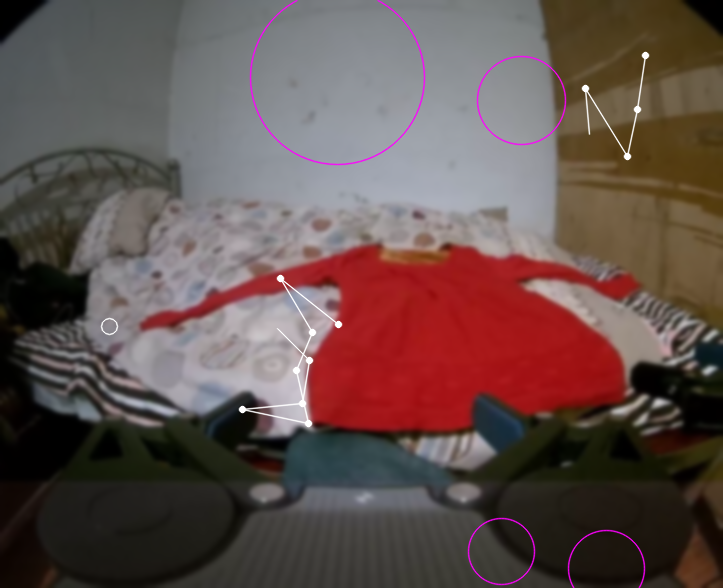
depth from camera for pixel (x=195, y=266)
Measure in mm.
758 mm.

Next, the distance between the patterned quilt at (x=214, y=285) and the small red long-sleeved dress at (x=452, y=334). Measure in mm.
534 mm.

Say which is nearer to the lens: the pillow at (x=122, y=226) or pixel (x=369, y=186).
The pillow at (x=122, y=226).

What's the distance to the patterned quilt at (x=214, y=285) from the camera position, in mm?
699 mm.

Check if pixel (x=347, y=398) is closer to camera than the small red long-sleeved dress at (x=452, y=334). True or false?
True.

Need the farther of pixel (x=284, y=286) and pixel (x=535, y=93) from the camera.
Pixel (x=535, y=93).

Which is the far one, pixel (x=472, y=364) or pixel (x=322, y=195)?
Pixel (x=322, y=195).

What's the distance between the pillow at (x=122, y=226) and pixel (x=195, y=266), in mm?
390 mm.

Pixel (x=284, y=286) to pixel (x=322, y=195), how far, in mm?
1295 mm.

